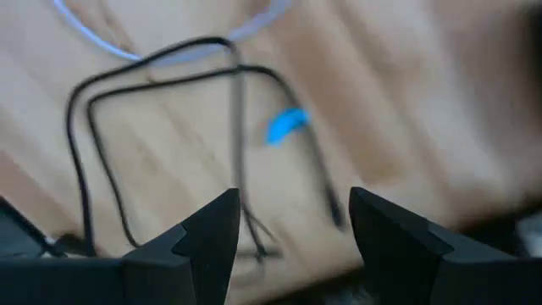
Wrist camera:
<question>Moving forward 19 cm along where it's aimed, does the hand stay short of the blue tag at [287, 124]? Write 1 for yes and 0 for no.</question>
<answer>0</answer>
